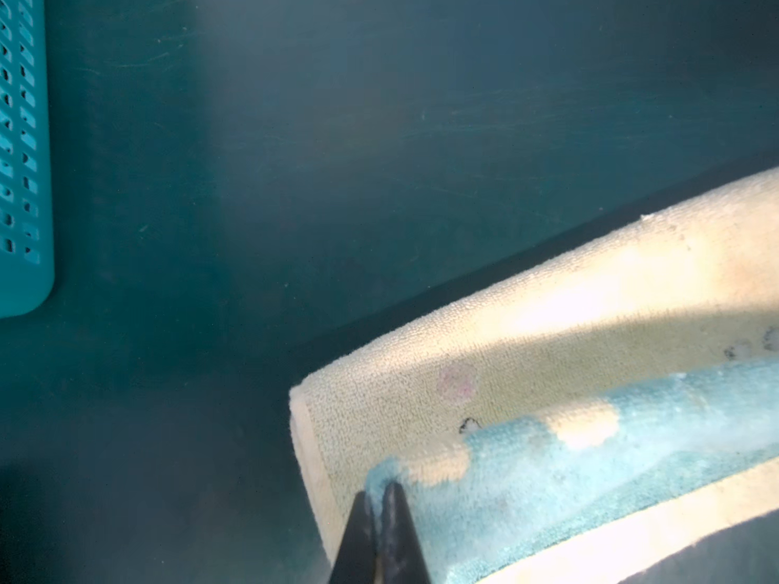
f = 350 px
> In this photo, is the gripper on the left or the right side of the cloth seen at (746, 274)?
Left.
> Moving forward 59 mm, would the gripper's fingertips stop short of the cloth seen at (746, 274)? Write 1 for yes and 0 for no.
1
